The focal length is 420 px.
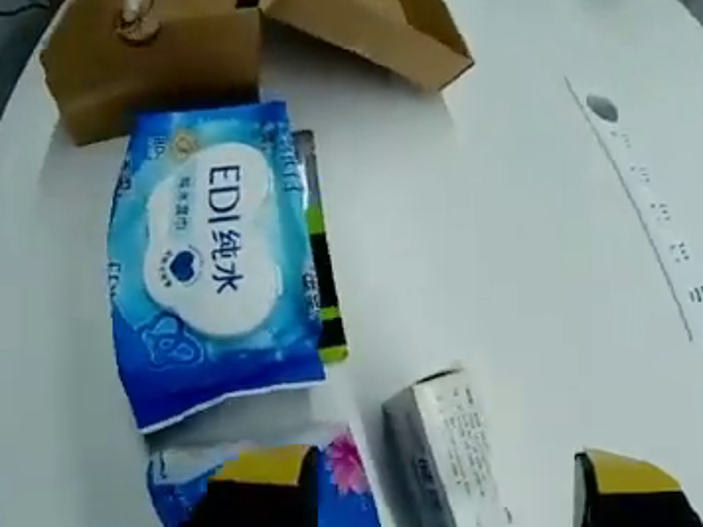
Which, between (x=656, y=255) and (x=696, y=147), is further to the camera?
(x=696, y=147)

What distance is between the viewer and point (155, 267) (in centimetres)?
20.1

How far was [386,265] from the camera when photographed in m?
0.252

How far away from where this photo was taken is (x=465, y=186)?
0.283 m

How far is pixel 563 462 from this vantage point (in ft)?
0.679

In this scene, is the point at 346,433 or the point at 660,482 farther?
the point at 346,433

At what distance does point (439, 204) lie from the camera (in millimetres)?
275

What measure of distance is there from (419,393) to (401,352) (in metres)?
0.070

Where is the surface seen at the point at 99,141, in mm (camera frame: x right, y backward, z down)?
(-199, -269, -89)

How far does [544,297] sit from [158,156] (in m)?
0.261

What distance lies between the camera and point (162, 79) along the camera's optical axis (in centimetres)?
23.8

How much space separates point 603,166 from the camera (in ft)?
1.025

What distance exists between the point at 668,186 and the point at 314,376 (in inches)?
14.66

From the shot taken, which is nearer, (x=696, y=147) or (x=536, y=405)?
(x=536, y=405)

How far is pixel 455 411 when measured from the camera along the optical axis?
158 mm

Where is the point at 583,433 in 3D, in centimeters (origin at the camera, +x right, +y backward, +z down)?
(13.9, -21.5, 10.9)

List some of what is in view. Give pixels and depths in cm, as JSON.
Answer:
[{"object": "long white strip", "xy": [646, 214], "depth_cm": 29.7}, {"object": "white rectangular carton", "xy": [459, 490], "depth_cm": 14.4}]

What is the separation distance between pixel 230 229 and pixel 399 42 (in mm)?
160
